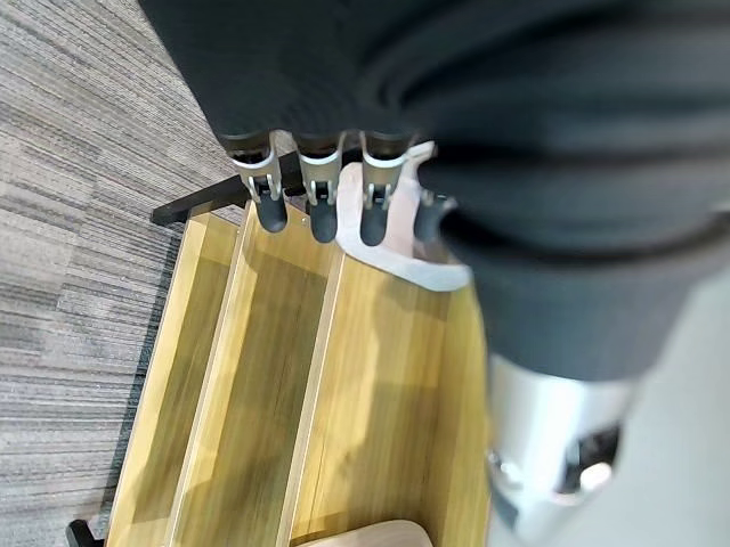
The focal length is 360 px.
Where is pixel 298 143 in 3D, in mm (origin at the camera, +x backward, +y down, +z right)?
(-125, -54, -26)

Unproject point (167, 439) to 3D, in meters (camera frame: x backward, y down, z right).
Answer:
(-0.526, 0.215, -0.304)

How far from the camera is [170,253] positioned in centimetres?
61.0

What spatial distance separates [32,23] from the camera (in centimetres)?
46.4

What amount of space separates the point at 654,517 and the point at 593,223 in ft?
1.276

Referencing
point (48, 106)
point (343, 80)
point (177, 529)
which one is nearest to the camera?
point (343, 80)

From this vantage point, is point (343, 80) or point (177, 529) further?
point (177, 529)

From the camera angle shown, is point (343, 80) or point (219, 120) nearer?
point (343, 80)

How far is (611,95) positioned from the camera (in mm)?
37

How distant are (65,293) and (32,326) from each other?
0.191 feet

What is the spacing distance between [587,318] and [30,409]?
685 millimetres

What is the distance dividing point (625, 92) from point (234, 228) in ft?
2.020

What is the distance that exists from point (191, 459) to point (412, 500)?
0.255 m

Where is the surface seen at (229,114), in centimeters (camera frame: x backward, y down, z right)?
(-8.2, -4.2, -3.3)

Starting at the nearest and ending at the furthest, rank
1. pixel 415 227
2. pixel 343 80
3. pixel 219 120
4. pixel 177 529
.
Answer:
pixel 343 80 → pixel 219 120 → pixel 415 227 → pixel 177 529

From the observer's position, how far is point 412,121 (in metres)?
0.063

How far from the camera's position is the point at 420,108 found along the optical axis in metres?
0.057

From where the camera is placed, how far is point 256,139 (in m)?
0.114

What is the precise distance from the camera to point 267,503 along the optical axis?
45.4 centimetres

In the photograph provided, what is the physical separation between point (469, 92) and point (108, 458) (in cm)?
72.6

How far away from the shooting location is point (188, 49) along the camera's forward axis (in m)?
0.062

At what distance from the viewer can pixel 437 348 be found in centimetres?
44.3
